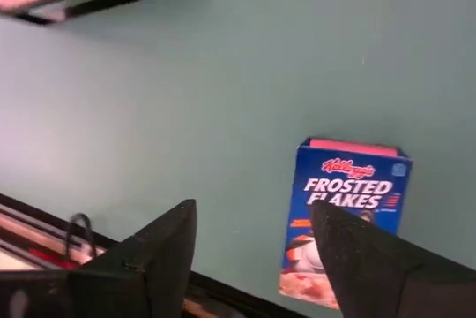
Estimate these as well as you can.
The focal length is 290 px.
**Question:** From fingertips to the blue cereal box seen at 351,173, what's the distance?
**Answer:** ~10.1 centimeters

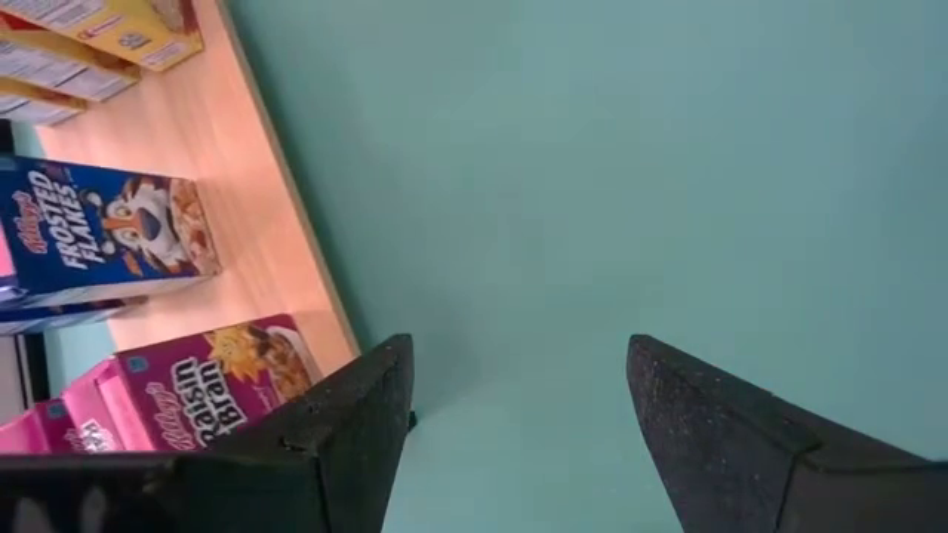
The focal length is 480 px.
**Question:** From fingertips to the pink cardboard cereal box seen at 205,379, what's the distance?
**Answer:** ~20.6 centimeters

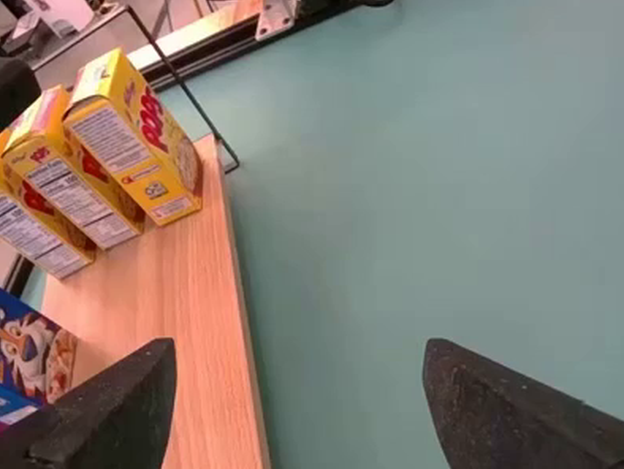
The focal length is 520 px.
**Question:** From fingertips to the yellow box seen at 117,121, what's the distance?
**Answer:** ~29.7 centimeters

